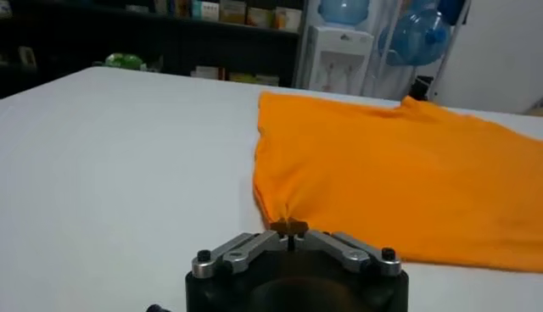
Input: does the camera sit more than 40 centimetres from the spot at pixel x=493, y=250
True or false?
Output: False
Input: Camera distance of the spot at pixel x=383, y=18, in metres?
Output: 1.688 metres
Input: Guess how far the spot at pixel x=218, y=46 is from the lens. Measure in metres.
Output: 1.745 metres
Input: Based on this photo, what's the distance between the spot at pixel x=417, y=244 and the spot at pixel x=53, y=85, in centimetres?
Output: 64.8 centimetres
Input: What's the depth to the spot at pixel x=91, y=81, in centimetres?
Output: 56.1 centimetres
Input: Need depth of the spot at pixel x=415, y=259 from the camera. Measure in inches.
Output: 9.5 inches
